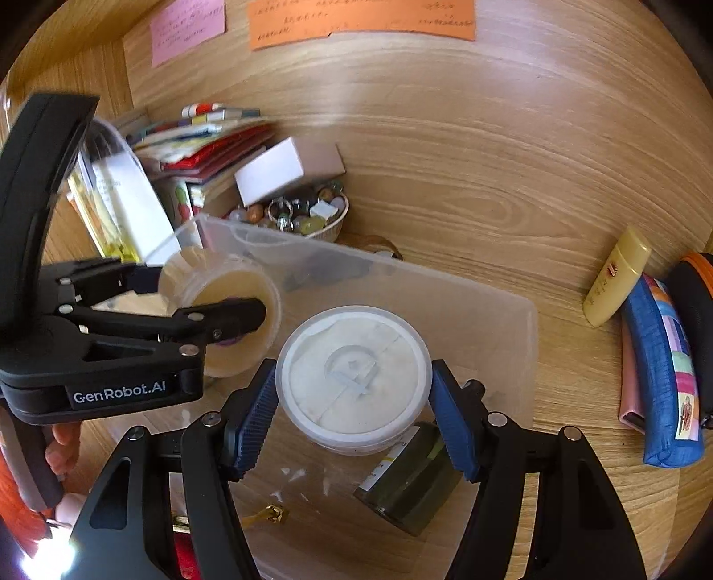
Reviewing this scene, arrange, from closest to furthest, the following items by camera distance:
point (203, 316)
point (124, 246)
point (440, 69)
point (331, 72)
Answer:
point (203, 316), point (440, 69), point (331, 72), point (124, 246)

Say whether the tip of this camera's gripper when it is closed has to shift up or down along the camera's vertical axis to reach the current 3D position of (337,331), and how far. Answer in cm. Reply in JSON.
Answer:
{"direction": "up", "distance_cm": 2.2}

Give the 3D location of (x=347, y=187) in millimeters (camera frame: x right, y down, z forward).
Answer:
(-5, -110, 262)

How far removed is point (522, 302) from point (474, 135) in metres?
0.15

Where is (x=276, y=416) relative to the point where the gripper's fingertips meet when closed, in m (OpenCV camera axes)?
(-0.050, 0.041, 0.034)

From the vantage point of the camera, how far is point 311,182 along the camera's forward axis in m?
0.22

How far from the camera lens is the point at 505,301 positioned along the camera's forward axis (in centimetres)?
13.1

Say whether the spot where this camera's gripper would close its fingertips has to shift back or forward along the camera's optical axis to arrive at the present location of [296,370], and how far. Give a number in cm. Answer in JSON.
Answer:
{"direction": "back", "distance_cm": 1.8}

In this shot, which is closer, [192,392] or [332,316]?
[192,392]

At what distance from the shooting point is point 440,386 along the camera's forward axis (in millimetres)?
95

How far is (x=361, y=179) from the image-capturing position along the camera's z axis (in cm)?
25.2

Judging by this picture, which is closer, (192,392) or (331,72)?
(192,392)

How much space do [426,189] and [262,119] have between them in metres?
0.17

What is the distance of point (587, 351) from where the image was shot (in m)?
0.18

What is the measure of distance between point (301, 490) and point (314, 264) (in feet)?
0.47

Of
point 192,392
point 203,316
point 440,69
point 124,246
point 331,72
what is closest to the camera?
point 192,392

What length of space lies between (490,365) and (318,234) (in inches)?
6.31

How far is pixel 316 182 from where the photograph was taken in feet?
0.75

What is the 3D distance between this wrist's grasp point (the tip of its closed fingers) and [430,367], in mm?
39

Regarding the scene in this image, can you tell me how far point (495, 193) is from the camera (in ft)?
0.69

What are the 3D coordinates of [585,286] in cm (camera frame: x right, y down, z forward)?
(25.1, -1.2, 21.9)

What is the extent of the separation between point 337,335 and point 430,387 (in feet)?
0.15

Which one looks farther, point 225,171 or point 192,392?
point 225,171

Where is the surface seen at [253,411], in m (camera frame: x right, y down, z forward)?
(-0.032, 0.037, 0.080)

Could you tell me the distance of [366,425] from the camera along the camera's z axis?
9.4cm

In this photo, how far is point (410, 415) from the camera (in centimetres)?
9.4

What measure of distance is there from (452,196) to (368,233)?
0.323 feet
